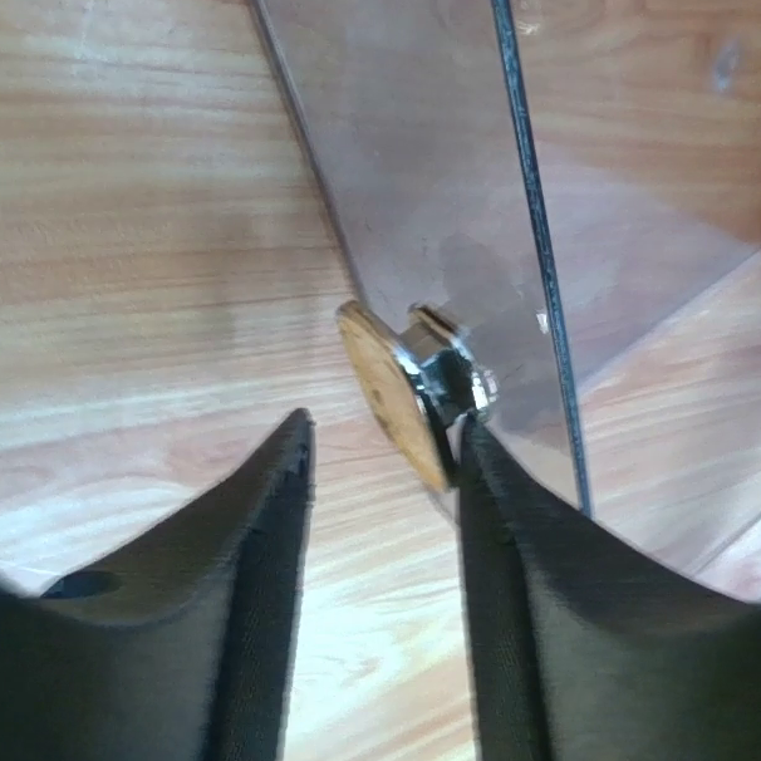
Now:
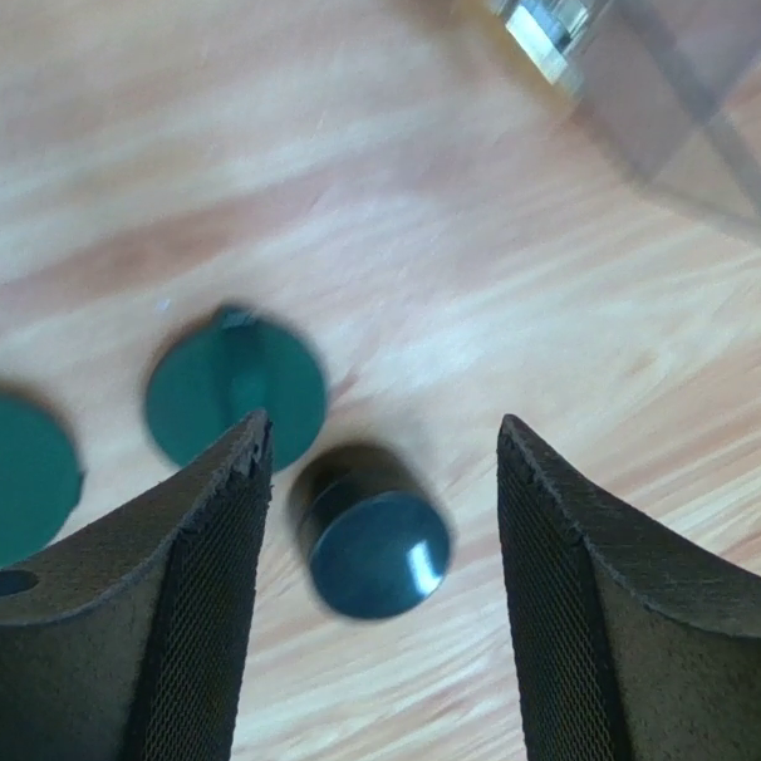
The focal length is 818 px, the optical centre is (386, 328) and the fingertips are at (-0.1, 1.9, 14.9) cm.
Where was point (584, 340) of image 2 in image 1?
[325, 644]
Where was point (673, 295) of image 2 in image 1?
[418, 604]
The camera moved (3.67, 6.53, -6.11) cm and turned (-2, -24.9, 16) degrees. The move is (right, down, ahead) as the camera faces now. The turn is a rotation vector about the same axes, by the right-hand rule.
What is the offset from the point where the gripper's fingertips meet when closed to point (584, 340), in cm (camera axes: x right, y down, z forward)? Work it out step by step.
In image 1: (325, 644)
Lens distortion: small
Corrected for the turn = (325, 644) rotated by (2, 24.9, -16) degrees = (784, 591)
Disparity in y = 591 − 340 = 251 px
Pixels from centre = 591 − 328 = 263 px
Depth = (focal length × move down − pixels from centre × move ahead) / disparity = (818 × 6.53 − 263 × (-6.11)) / 251 = (5341.54 − (-1606.93)) / 251 = 6948.47 / 251 = 27.7 cm
Right of the camera = (x − centre x) × depth / focal length = (584 − 386) × 27.7 / 818 = 6.7 cm
Down from the camera = (y − centre y) × depth / focal length = (340 − 328) × 27.7 / 818 = 0.4 cm
From the fingertips = (right, down, depth) − fingertips = (6.7, 0.4, 27.7) − (-0.1, 1.9, 14.9) = (6.8, -1.5, 12.8) cm
Between the fingers? no
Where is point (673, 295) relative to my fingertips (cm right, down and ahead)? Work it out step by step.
In image 1: (418, 604)
Lens distortion: small
Corrected for the turn = (418, 604) rotated by (2, 24.9, -16) degrees = (884, 533)
Disparity in y = 533 − 295 = 238 px
Pixels from centre = 533 − 328 = 205 px
Depth = (focal length × move down − pixels from centre × move ahead) / disparity = (818 × 6.53 − 205 × (-6.11)) / 238 = (5341.54 − (-1252.55)) / 238 = 6594.09 / 238 = 27.7 cm
Right of the camera = (x − centre x) × depth / focal length = (673 − 386) × 27.7 / 818 = 9.7 cm
Down from the camera = (y − centre y) × depth / focal length = (295 − 328) × 27.7 / 818 = -1.1 cm
From the fingertips = (right, down, depth) − fingertips = (9.7, -1.1, 27.7) − (-0.1, 1.9, 14.9) = (9.8, -3.0, 12.8) cm
Between the fingers? no
